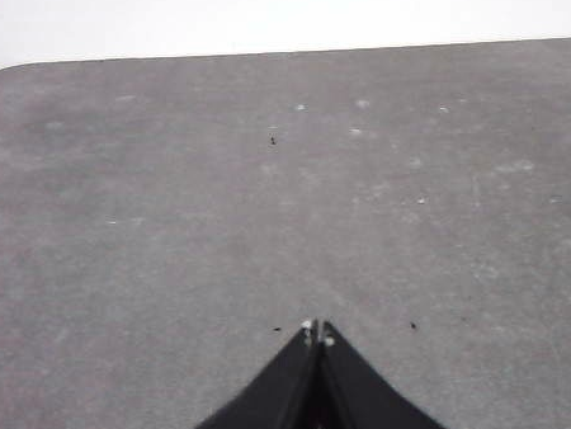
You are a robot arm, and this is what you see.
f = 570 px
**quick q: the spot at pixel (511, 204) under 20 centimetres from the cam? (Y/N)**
N.

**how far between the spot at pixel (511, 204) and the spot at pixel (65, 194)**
Approximately 33.1 centimetres.

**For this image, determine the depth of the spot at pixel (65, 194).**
Approximately 44.7 centimetres.

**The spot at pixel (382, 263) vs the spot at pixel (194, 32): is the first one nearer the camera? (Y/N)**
Y.

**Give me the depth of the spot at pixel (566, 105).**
Approximately 55.7 centimetres.

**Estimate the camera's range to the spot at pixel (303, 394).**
Approximately 10.3 centimetres.

